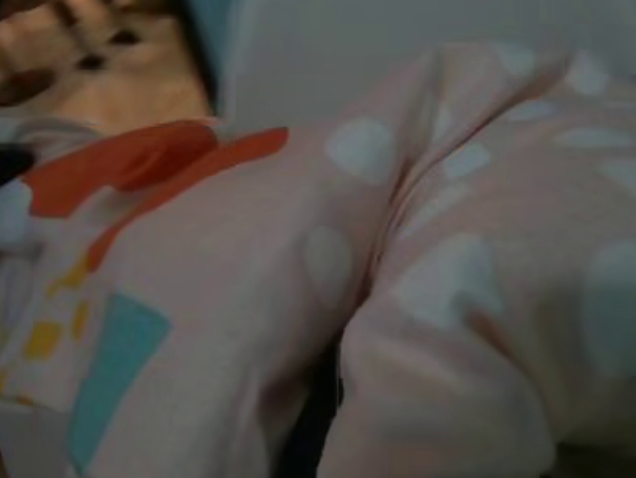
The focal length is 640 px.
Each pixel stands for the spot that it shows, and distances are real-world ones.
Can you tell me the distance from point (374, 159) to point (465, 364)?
36 millimetres

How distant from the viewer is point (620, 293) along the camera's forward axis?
6.4 centimetres

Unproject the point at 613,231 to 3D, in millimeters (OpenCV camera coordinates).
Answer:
(31, -1, 66)

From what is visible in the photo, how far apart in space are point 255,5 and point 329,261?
0.37m

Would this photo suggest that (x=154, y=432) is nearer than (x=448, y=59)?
Yes

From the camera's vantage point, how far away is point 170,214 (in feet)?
0.31

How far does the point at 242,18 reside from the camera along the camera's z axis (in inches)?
16.35

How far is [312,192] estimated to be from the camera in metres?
0.08

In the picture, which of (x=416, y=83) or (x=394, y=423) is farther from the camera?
(x=416, y=83)

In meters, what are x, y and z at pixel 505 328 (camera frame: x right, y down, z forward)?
(0.018, 0.009, 0.063)

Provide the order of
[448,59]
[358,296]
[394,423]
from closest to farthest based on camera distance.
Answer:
[394,423]
[358,296]
[448,59]

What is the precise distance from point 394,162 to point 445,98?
2.0 cm

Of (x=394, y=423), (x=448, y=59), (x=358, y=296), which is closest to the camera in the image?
(x=394, y=423)

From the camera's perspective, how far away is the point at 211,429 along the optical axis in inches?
2.69

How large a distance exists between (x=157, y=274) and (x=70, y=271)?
46mm

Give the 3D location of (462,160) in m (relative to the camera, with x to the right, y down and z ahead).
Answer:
(0.019, -0.010, 0.085)

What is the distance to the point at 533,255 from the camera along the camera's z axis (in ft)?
0.21

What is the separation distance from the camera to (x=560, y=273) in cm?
6.4

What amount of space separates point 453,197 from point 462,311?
0.060 feet

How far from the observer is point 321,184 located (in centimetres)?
8.4

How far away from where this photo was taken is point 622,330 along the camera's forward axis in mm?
64

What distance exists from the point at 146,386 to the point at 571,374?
47mm

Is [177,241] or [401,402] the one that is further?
[177,241]
